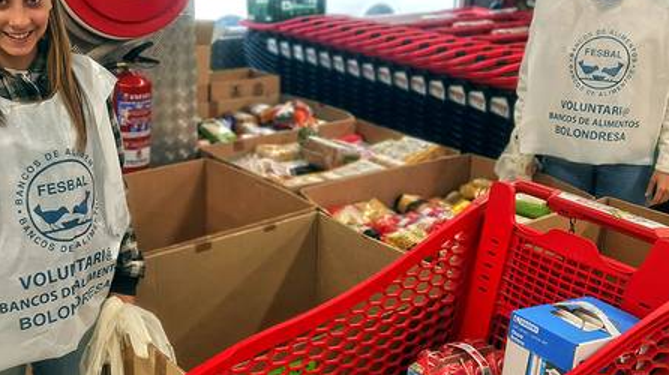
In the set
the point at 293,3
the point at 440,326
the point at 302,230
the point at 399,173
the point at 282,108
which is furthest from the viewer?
the point at 293,3

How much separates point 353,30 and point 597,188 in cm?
147

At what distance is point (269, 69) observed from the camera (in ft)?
13.5

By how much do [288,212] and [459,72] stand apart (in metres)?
1.03

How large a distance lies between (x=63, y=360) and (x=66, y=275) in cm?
25

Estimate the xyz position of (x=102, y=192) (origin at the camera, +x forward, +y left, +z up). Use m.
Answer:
(1.50, 0.44, -0.01)

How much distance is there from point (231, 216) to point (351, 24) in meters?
1.47

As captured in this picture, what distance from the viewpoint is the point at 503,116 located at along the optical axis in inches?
115

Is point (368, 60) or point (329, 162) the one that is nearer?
point (329, 162)

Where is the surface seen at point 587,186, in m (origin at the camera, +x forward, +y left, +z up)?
(2.48, -0.78, 0.00)

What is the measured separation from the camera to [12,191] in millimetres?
1346

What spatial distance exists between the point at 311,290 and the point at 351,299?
2.93 feet

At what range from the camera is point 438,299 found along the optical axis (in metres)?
1.58

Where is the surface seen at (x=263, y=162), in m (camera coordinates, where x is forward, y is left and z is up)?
(2.72, 0.25, 0.09)

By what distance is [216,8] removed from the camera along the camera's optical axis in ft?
15.3

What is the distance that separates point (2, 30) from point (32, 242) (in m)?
0.37

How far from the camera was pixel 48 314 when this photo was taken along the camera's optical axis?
1439 mm

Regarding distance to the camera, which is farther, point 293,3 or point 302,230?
point 293,3

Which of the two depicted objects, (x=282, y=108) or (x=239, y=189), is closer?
(x=239, y=189)

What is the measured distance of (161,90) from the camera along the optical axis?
249 cm

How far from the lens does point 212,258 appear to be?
201 centimetres

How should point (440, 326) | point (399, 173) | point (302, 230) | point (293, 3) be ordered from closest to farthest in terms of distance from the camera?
point (440, 326)
point (302, 230)
point (399, 173)
point (293, 3)

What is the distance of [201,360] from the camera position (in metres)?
2.16
